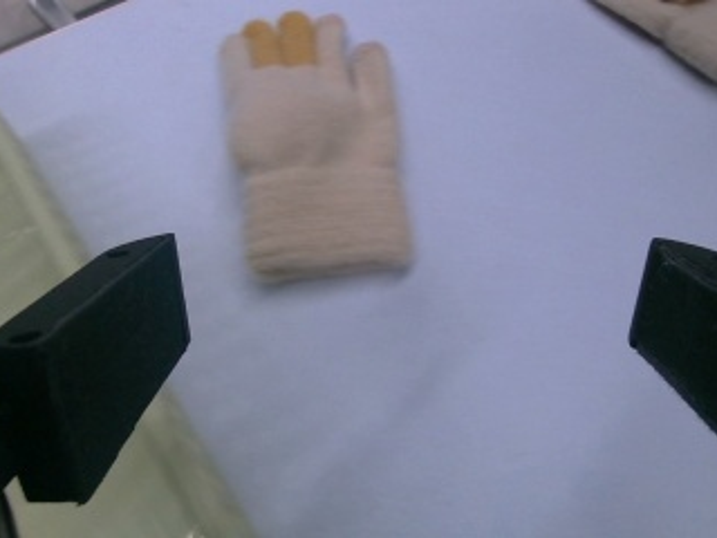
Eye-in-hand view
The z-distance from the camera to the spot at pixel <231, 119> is 24 centimeters.
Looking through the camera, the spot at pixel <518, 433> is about 19 centimeters away.
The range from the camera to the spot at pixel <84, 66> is 31 centimeters.
